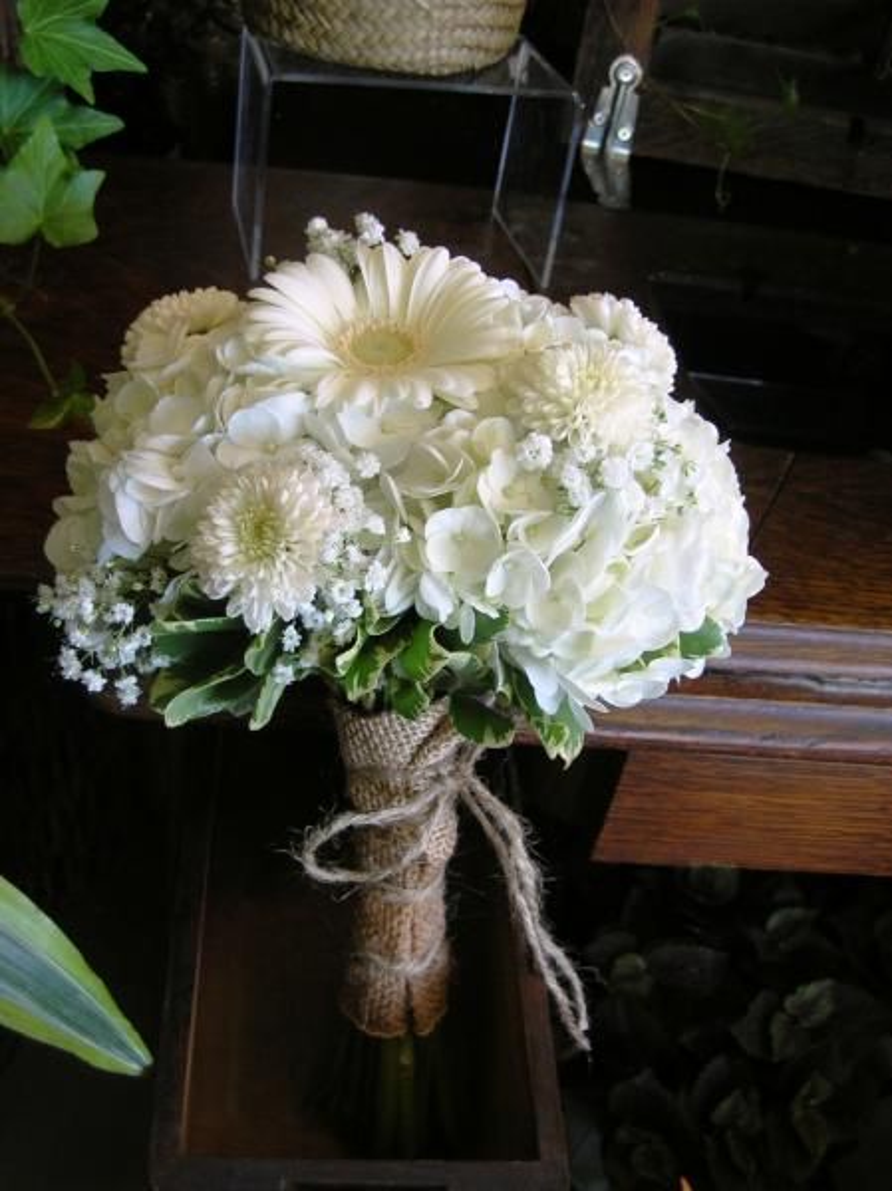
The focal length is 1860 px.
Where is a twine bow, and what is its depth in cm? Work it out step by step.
Location: (436, 844)
Opposite edges: (336, 717), (587, 1047)
Apparent size = sqrt((587 - 336)^2 + (1047 - 717)^2) = 415 px
Real size: about 17.0 cm
Distance = focal length * real size / apparent size = 1860 * 17.0 / 415 = 76.2 cm
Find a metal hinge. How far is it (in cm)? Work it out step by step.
Location: (612, 133)
Opposite edges: (602, 205), (624, 54)
Apparent size = sqrt((624 - 602)^2 + (205 - 54)^2) = 153 px
Real size: about 7.6 cm
Distance = focal length * real size / apparent size = 1860 * 7.6 / 153 = 92.4 cm
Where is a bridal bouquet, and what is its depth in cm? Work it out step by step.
Location: (398, 554)
Opposite edges: (225, 292), (583, 1043)
Apparent size = sqrt((583 - 225)^2 + (1043 - 292)^2) = 832 px
Real size: about 27.6 cm
Distance = focal length * real size / apparent size = 1860 * 27.6 / 832 = 61.7 cm
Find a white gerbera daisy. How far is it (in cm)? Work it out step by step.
Location: (386, 328)
Opposite edges: (249, 318), (517, 336)
Apparent size = sqrt((517 - 249)^2 + (336 - 318)^2) = 269 px
Real size: about 9.1 cm
Distance = focal length * real size / apparent size = 1860 * 9.1 / 269 = 62.9 cm
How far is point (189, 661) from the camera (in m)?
0.64
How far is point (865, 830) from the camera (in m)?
0.83
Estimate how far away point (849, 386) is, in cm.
93.9
